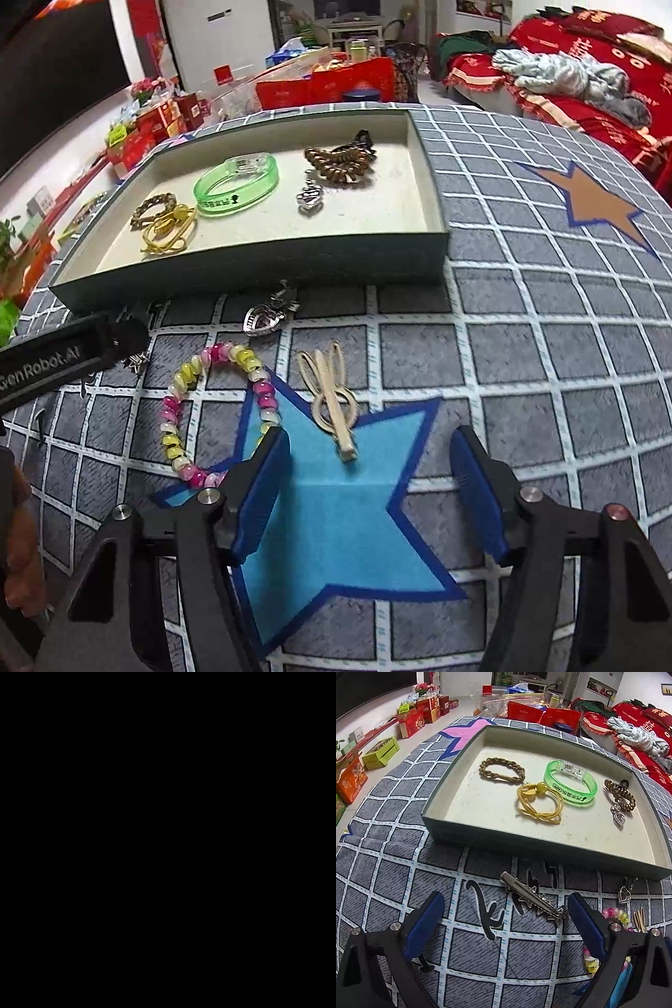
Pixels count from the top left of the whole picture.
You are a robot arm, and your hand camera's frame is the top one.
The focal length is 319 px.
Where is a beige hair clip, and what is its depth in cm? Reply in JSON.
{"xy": [330, 398], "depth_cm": 13.4}
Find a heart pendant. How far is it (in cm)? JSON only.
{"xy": [266, 317], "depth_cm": 15.7}
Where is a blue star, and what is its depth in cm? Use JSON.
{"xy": [336, 522], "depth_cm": 11.1}
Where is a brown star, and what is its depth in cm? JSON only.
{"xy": [594, 202], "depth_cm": 22.0}
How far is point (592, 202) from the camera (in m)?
0.220
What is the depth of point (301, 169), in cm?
23.6
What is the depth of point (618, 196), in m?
0.232
